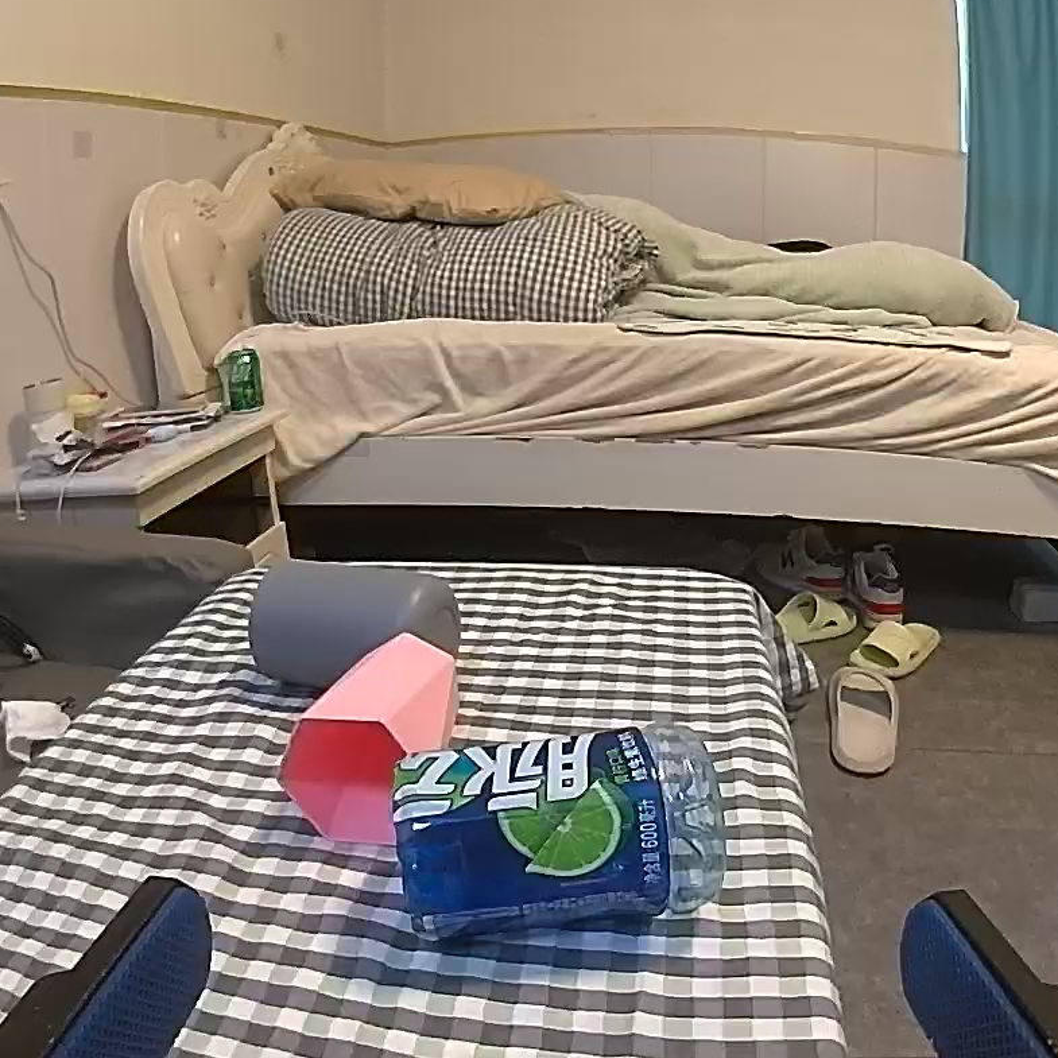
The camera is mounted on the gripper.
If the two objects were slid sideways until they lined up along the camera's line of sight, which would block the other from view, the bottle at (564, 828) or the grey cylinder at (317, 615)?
the bottle

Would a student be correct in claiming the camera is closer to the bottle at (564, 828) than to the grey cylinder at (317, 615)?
yes

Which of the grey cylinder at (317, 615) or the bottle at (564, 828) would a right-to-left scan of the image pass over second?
the grey cylinder

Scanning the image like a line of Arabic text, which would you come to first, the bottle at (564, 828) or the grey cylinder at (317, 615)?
the bottle

